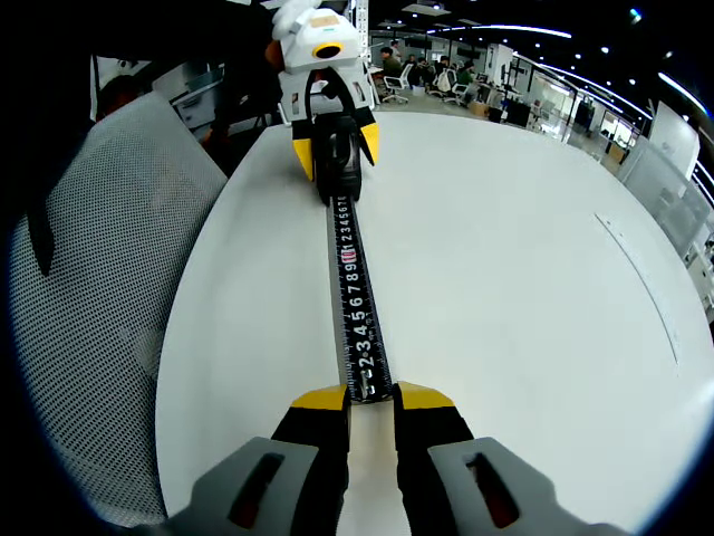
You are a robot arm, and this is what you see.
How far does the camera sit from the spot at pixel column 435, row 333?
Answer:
148 mm
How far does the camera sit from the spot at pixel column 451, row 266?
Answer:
183 mm
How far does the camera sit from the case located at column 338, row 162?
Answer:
206 mm
